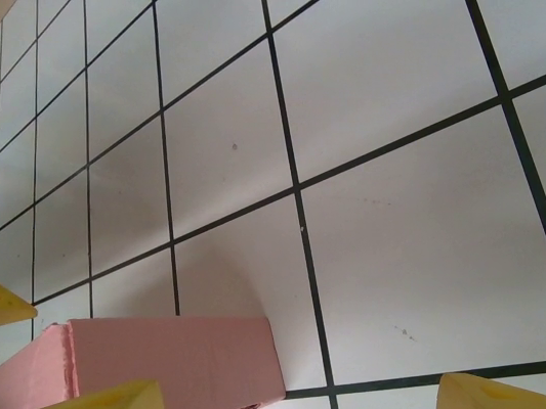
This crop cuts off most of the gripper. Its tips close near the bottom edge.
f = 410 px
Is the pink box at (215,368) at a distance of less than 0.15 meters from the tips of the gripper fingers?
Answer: yep
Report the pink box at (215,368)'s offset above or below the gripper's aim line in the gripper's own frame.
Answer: down: 0.047 meters
